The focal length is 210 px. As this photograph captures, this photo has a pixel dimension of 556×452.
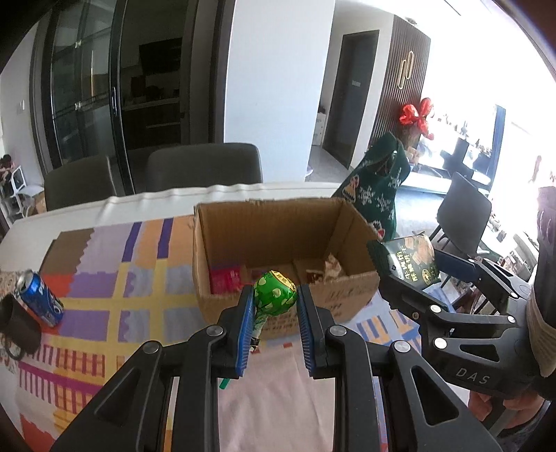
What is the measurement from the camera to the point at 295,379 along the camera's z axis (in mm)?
252

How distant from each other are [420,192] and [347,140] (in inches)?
54.62

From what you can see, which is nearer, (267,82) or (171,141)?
(267,82)

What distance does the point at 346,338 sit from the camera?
0.07 metres

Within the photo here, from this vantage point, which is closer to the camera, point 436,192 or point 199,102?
point 199,102

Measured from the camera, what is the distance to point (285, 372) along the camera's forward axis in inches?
10.19

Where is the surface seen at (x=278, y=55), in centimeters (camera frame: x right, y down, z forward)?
(2.0, -105.6, 91.2)

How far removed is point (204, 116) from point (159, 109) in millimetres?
1951

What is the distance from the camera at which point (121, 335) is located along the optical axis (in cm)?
25.2

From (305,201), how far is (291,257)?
12.3 cm

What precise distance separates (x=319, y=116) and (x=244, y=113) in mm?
2465

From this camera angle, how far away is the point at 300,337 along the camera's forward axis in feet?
0.99

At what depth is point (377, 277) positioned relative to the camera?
0.756 ft

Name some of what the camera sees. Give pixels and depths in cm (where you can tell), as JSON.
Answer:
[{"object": "open cardboard box", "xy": [271, 223], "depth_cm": 32.4}, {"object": "green-wrapped lollipop", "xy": [275, 294], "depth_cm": 10.7}, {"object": "blue Pepsi can", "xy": [40, 299]}, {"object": "patterned tablecloth", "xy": [115, 285], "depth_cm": 31.8}, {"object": "red packet", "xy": [226, 280], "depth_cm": 33.7}]

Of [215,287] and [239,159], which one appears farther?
[239,159]

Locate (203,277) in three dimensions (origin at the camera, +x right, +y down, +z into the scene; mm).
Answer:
(-85, 48, 239)

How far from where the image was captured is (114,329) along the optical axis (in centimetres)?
25.5

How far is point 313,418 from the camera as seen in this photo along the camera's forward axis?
0.21 metres
